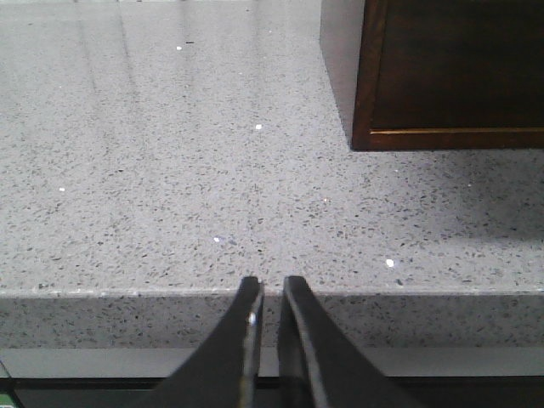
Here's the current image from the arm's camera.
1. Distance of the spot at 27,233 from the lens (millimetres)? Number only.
225
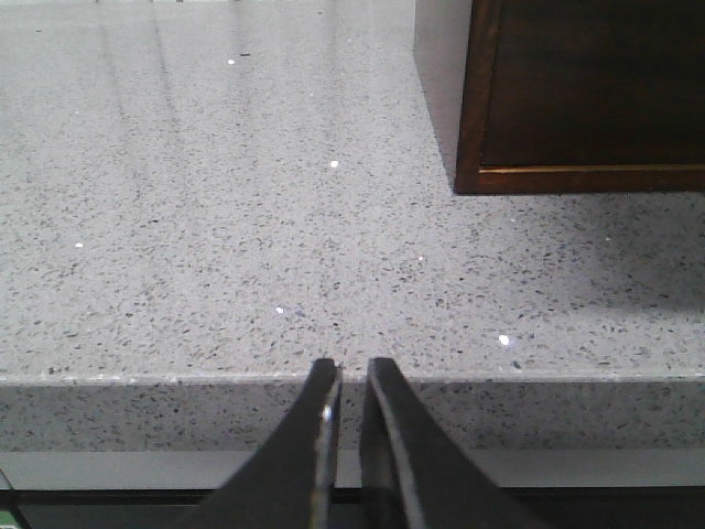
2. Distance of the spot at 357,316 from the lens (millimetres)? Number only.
212
